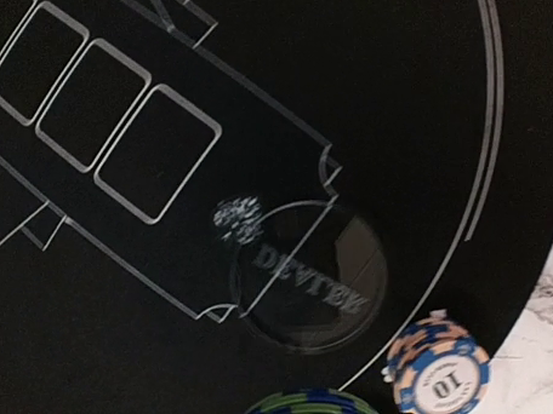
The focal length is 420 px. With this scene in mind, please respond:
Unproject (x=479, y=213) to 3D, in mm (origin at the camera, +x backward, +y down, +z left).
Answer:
(-163, 2, -86)

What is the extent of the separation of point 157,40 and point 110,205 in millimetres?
68

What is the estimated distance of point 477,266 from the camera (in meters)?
0.17

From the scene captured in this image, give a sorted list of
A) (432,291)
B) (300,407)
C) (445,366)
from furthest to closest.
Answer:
1. (432,291)
2. (445,366)
3. (300,407)

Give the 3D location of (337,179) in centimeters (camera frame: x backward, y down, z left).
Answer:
(-16.0, -1.1, -2.4)

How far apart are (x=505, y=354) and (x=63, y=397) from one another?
0.21 m

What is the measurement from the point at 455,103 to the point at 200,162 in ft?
0.34

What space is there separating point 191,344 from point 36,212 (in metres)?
0.09

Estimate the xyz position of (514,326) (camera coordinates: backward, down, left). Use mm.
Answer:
(-171, 56, -113)

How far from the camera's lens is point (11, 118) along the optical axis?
15.4 cm

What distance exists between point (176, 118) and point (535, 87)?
15.5 centimetres

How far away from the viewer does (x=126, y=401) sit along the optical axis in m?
0.17

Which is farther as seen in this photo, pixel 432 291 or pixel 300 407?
pixel 432 291

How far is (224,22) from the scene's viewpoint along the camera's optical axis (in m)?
0.15

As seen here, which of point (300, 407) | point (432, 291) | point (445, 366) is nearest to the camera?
point (300, 407)

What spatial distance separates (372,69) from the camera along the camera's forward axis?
0.16 m

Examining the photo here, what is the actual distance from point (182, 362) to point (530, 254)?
162 millimetres

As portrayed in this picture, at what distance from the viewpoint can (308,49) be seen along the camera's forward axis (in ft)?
0.51

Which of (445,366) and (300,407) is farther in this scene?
(445,366)

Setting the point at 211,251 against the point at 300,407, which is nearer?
the point at 300,407

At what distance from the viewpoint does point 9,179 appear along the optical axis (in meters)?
0.16

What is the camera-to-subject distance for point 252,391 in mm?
168

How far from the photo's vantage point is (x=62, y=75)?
153 millimetres
